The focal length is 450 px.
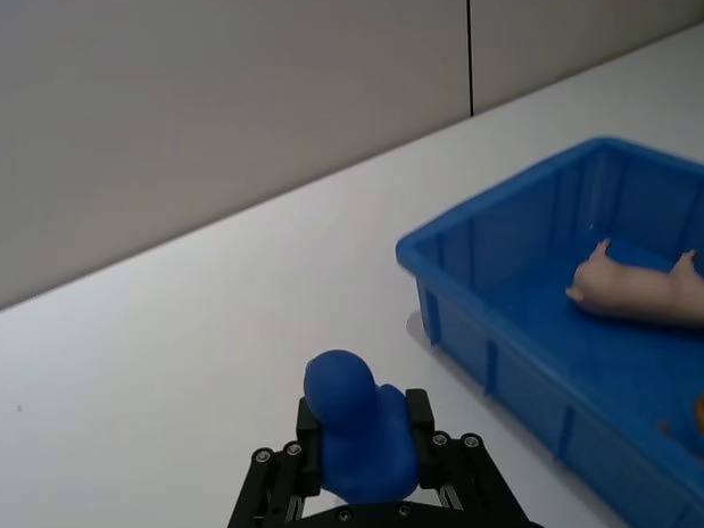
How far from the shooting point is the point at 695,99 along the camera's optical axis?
1.515ft

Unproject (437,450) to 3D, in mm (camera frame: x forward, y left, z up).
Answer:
(150, -29, -62)

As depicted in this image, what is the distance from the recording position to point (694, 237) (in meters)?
0.266

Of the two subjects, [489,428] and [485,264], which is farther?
[485,264]

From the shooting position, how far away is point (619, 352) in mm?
245

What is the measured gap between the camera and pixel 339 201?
16.76 inches

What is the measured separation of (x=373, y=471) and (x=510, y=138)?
409 millimetres

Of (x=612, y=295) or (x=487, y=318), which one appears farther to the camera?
(x=612, y=295)

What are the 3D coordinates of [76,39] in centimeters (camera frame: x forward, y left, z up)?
(32.8, 20.5, 16.7)

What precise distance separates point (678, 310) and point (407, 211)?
21.6 centimetres

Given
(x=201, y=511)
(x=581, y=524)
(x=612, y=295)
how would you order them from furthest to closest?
(x=612, y=295)
(x=201, y=511)
(x=581, y=524)

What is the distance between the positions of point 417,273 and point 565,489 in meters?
0.118

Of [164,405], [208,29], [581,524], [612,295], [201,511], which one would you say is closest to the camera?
[581,524]

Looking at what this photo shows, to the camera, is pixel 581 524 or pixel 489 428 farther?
pixel 489 428

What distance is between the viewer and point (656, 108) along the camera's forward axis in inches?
18.18

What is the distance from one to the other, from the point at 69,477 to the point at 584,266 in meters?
0.315

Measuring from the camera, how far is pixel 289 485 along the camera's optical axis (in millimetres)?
139

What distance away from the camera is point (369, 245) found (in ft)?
1.206

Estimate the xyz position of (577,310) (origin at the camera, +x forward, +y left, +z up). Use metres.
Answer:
(0.271, -0.137, -0.028)

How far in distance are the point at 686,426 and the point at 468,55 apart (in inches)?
16.52

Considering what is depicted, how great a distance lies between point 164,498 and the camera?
0.756 ft

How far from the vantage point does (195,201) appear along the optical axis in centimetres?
42.9

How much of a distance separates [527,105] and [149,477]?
1.700ft
